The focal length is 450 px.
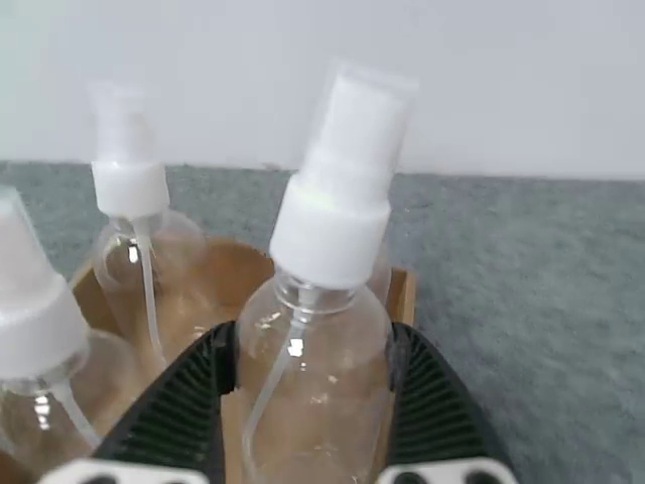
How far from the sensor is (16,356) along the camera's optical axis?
0.352ft

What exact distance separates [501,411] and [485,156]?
0.221 m

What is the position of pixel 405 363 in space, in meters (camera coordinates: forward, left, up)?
(0.111, -0.018, -0.029)

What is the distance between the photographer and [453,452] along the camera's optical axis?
0.081 m

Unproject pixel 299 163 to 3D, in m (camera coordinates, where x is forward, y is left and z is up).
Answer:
(0.385, 0.027, 0.067)

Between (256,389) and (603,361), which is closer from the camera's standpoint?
(256,389)

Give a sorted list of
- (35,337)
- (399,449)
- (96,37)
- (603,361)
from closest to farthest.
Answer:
(399,449) < (35,337) < (603,361) < (96,37)

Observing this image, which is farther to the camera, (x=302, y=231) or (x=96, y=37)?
(x=96, y=37)

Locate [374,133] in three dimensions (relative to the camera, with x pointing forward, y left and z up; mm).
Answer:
(80, -8, 19)

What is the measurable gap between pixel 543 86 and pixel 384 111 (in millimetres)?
315

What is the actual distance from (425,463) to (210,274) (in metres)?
0.197

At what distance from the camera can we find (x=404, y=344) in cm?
11.8

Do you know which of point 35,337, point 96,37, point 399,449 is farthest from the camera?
point 96,37

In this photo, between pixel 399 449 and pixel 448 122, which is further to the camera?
pixel 448 122

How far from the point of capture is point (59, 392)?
4.78 inches

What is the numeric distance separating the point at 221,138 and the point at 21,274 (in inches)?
11.16

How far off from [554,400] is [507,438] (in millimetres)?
37

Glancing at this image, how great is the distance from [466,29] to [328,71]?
3.92 inches

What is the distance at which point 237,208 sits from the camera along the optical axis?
1.139ft

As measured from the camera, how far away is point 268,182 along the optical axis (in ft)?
1.231

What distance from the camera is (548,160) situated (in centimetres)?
38.3

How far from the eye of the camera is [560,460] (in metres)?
0.214

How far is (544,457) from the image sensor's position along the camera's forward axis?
214mm
